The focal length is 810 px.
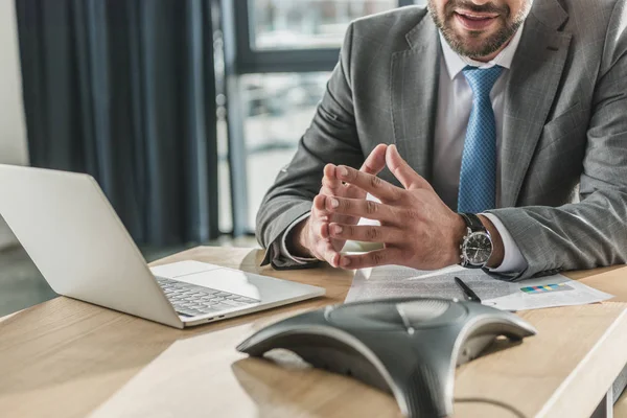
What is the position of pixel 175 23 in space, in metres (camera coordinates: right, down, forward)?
(-0.65, -0.88, 3.81)

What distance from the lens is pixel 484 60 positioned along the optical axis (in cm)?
154

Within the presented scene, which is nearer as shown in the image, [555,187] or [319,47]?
[555,187]

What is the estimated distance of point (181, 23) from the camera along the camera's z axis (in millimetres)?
3805

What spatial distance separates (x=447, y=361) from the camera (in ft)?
2.17

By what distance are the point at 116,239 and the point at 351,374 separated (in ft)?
0.99

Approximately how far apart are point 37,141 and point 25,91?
256mm

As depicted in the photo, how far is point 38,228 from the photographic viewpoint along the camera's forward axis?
0.98m

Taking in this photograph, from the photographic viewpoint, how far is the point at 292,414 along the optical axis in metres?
0.64

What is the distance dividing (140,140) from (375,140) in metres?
2.58

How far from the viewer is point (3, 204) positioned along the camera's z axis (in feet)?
3.33

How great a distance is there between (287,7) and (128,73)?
2.86 feet

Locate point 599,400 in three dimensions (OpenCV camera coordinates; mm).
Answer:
(272, 183, 769)

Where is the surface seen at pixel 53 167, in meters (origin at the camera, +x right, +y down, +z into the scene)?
(-1.31, -0.21, 4.08)

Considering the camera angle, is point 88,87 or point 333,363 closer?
point 333,363

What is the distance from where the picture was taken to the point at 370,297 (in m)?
0.97

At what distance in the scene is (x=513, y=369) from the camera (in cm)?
72

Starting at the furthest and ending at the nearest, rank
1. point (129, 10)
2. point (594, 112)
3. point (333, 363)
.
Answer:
point (129, 10) > point (594, 112) > point (333, 363)

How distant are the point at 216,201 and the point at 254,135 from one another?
46 cm

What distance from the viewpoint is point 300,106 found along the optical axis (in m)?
4.16

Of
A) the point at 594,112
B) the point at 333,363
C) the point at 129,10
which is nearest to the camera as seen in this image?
the point at 333,363

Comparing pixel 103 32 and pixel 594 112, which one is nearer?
pixel 594 112

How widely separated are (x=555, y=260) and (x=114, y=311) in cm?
58
